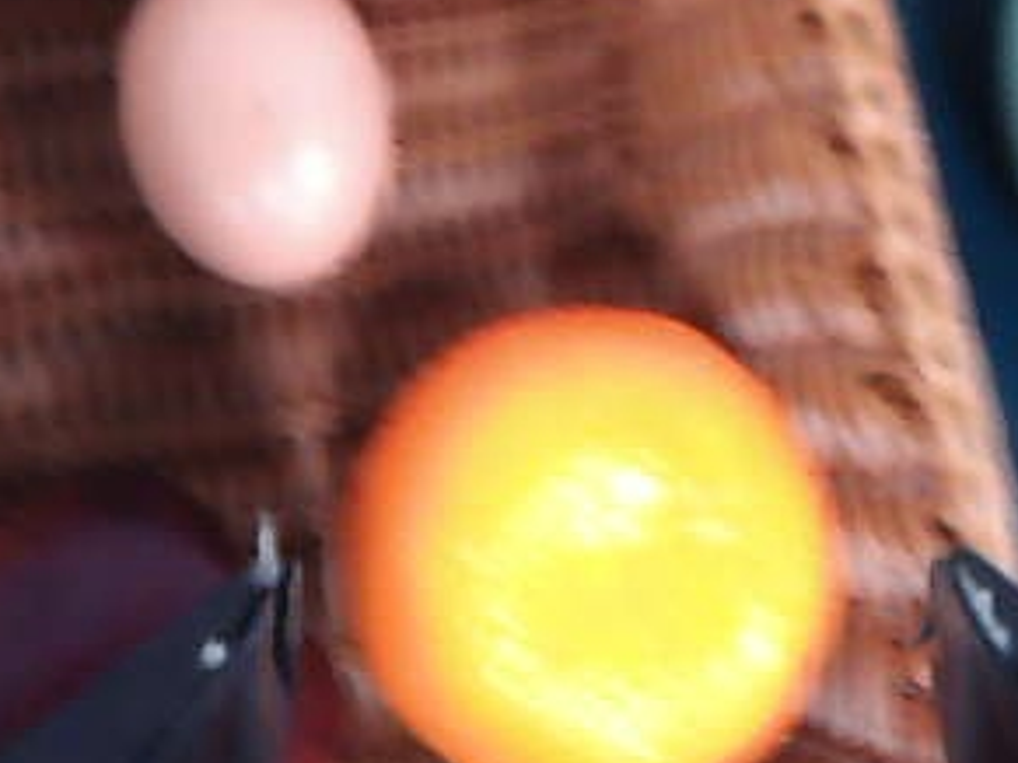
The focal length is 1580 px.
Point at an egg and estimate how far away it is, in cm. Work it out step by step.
Pixel: (253, 85)
Edge pixels: (120, 115), (390, 115)
Size in pixels = 390 - 120 = 270 px
Actual size ≈ 4.3 cm
Distance from the camera = focal length × actual size / size in pixels = 1580 × 4.3 / 270 = 25.2 cm
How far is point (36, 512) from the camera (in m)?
0.233
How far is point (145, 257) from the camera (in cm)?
28.5
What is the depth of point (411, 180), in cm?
30.1
